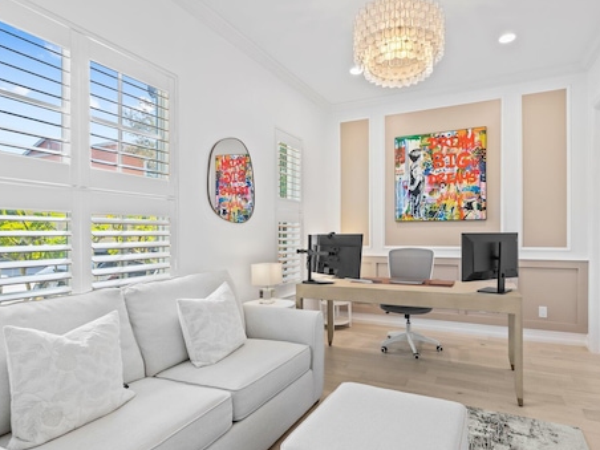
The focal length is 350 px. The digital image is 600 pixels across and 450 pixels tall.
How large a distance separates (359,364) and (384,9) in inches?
109

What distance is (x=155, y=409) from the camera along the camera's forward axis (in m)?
1.53

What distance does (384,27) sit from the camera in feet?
7.04

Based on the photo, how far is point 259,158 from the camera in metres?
3.57

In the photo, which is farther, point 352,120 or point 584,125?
point 352,120

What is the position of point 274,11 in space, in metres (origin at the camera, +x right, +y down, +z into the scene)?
(-0.18, -1.70, 2.92)

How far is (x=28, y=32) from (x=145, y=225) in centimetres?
113

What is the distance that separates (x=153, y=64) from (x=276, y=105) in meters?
1.49

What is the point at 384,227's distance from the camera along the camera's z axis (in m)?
4.52

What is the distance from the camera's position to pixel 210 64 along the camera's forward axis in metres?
3.05

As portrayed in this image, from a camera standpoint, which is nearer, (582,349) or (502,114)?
(582,349)

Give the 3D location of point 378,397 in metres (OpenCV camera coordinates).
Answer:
(0.38, 0.81, 1.58)

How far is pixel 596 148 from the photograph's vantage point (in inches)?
125

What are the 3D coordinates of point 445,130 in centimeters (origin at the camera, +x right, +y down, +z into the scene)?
(178, -114, 413)

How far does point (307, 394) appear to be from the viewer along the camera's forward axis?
2.30 metres

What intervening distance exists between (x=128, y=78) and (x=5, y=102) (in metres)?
0.73

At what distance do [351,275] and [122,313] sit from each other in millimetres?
1717

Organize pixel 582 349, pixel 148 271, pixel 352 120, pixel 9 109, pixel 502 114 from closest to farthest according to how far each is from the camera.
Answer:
pixel 9 109 → pixel 148 271 → pixel 582 349 → pixel 502 114 → pixel 352 120

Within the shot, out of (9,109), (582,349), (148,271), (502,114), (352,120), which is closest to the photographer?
(9,109)

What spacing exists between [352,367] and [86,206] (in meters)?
2.36

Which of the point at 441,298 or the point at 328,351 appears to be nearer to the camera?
the point at 441,298

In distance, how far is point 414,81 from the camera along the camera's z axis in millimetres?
2493

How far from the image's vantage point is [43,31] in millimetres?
2036
